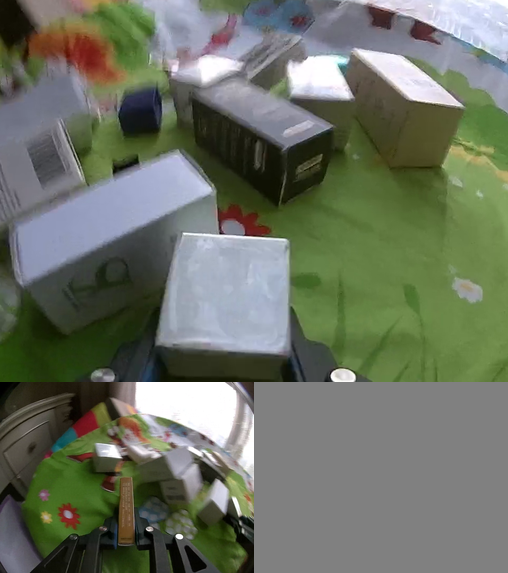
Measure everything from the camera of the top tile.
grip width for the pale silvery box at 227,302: 1.5 inches.
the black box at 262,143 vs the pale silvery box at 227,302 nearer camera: The pale silvery box.
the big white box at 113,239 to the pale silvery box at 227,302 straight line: 1.8 inches.
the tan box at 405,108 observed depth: 6.7 inches.
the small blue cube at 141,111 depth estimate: 8.7 inches.
